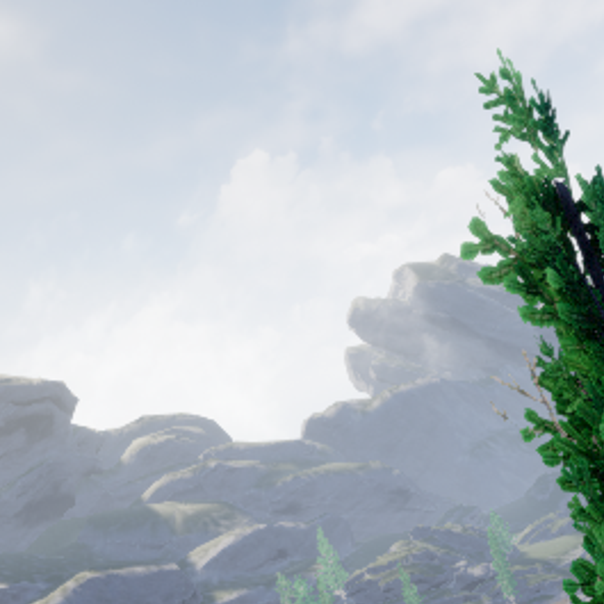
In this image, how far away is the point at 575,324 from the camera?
2.82 meters

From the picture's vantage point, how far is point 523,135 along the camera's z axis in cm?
331

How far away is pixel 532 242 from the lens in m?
2.98

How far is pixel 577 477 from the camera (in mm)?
2726

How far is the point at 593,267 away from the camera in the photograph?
3054 mm

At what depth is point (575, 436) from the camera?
9.25ft

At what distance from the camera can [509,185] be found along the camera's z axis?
3303mm

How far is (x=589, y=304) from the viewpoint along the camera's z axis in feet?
9.56

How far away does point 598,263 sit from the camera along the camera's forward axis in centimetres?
307
